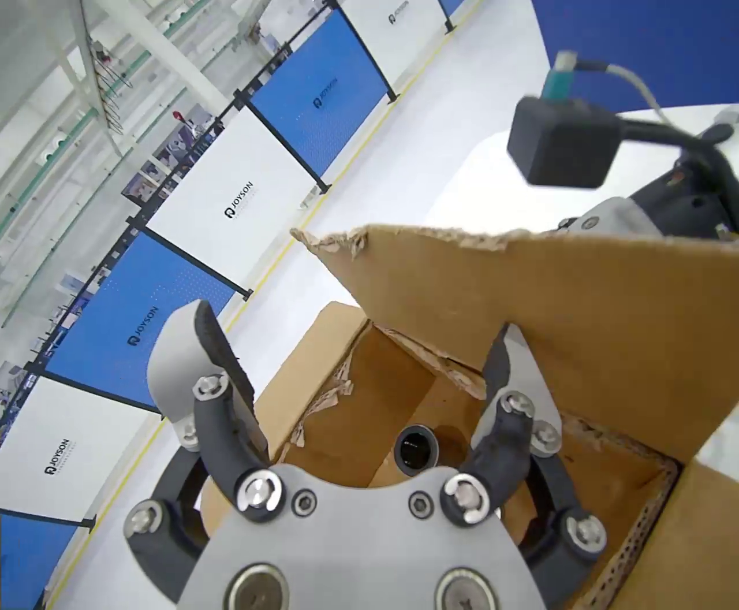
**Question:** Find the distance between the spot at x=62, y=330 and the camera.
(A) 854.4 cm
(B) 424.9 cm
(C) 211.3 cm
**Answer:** C

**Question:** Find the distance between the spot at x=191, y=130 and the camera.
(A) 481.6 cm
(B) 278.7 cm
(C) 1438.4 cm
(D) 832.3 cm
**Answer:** A

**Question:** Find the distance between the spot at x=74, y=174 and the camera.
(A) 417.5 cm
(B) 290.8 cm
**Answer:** A

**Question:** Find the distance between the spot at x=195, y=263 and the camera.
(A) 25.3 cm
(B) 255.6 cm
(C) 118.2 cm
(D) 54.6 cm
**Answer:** B

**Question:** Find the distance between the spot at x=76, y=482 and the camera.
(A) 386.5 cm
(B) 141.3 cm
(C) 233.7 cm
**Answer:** C

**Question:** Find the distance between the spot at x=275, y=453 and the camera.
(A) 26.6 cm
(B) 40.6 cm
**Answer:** A

